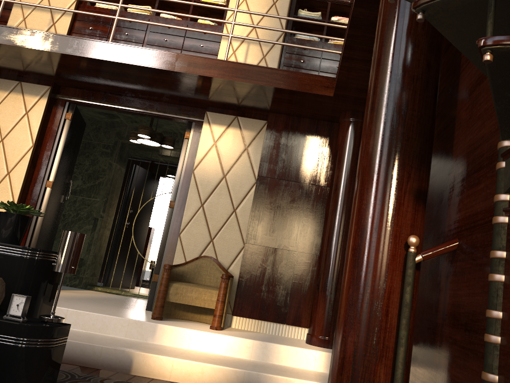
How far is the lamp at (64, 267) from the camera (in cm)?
232.2
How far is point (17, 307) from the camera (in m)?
2.15
